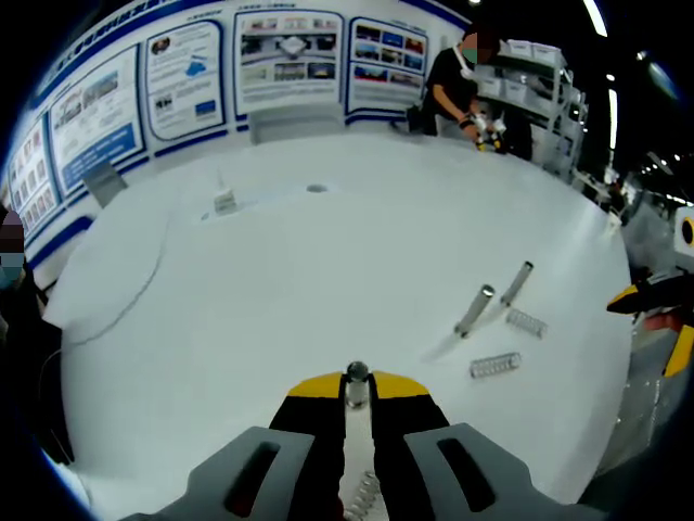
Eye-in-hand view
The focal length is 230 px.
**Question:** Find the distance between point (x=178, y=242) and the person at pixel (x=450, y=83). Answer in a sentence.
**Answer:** The Euclidean distance from point (x=178, y=242) to the person at pixel (x=450, y=83) measures 145.9 centimeters.

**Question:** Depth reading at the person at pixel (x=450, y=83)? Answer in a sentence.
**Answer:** The z-distance from the camera to the person at pixel (x=450, y=83) is 91.8 centimeters.

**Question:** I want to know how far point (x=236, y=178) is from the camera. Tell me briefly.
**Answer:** The picture puts point (x=236, y=178) at a depth of 46.7 centimeters.

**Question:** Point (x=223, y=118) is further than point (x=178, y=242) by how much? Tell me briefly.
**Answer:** Relative to point (x=178, y=242), point (x=223, y=118) is further back by 110.9 centimeters.

